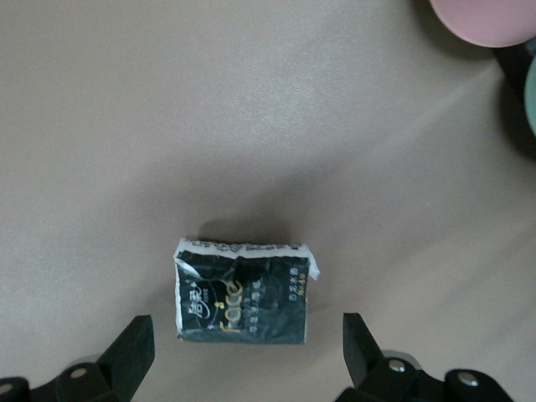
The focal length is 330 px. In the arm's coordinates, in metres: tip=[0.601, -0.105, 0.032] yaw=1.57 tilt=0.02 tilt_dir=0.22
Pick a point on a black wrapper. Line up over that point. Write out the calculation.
Black wrapper: pixel (242, 291)
Spot straight below the gripper: (250, 306)
Offset right in the image: about -0.004 m
Offset up in the image: about 0.009 m
Image right, in the arm's axes = (cos(yaw), sin(yaw)) = (cos(1.57), sin(1.57)) = (0.001, 1.000)
Image up, in the arm's axes = (-sin(yaw), cos(yaw)) = (-1.000, 0.001)
Move = offset right * image right + offset up * image up = -0.004 * (0.001, 1.000) + 0.009 * (-1.000, 0.001) = (-0.009, -0.004) m
Target = tip + move = (0.601, -0.105) + (-0.009, -0.004) = (0.592, -0.109) m
Length of the move = sqrt((-0.009)^2 + (-0.004)^2) = 0.010 m
Lined up before moving (within 0.02 m)? 0.010 < 0.02, so yes
